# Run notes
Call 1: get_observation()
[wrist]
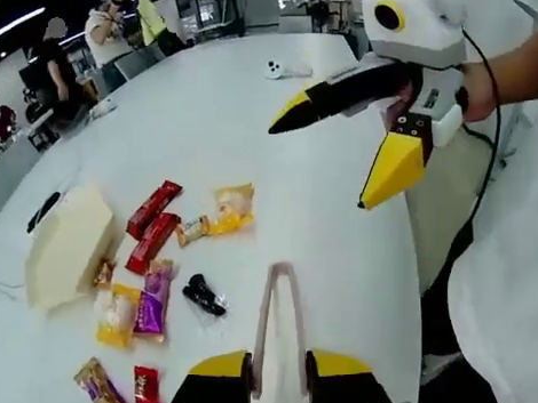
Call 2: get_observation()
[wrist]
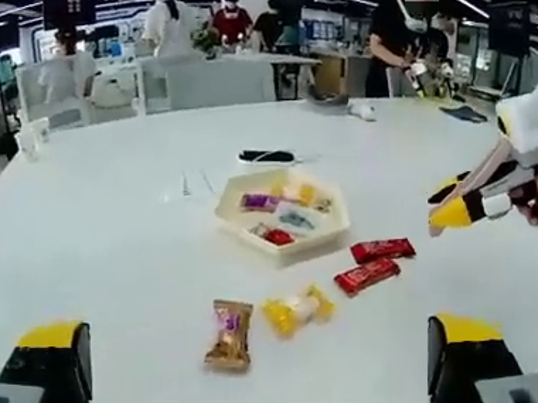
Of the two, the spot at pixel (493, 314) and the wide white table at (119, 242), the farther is the wide white table at (119, 242).
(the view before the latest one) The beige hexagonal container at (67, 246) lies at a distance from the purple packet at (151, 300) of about 226 millimeters.
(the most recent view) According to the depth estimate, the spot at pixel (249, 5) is 4790 millimeters from the camera.
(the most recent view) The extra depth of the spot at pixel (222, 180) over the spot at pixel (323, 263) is 185 millimeters.
